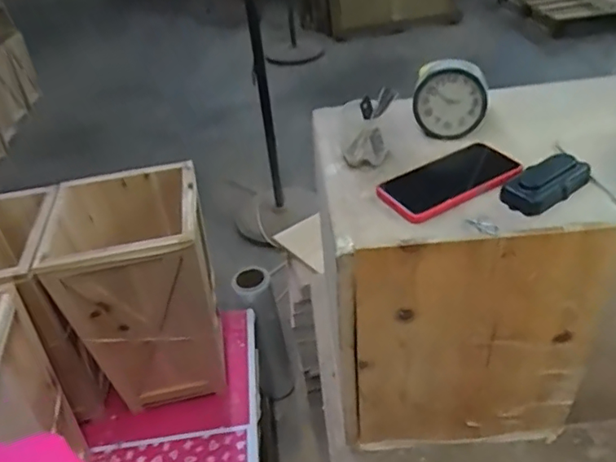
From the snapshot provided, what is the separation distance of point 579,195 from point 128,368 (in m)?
0.845

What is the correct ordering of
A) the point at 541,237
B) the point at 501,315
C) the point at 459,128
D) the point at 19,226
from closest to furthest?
the point at 541,237, the point at 501,315, the point at 459,128, the point at 19,226

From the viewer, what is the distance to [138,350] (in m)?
1.001

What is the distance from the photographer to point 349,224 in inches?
23.31

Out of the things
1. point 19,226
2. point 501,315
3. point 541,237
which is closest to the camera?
point 541,237

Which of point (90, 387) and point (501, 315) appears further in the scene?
point (90, 387)

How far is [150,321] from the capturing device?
96.1cm

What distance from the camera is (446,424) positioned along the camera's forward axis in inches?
28.76

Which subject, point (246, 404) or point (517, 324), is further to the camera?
point (246, 404)

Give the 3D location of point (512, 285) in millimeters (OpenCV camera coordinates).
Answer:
(217, 59, 570)

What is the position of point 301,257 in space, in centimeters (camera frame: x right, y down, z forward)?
(-1.6, 6.0, 121.1)

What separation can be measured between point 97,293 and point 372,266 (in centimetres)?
53.9

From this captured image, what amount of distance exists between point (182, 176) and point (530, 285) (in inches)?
25.89

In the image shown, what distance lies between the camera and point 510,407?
708 mm

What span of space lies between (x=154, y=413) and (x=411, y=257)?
831 millimetres

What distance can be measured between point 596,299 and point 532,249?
0.395ft

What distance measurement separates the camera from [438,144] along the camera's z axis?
0.696 meters

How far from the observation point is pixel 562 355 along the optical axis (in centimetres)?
64.4

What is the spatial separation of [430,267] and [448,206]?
0.087 metres

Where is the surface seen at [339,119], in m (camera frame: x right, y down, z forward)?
(0.040, -0.144, 0.688)

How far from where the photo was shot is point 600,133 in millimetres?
636

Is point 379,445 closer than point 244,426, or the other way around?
point 379,445

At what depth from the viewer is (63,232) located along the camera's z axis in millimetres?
985
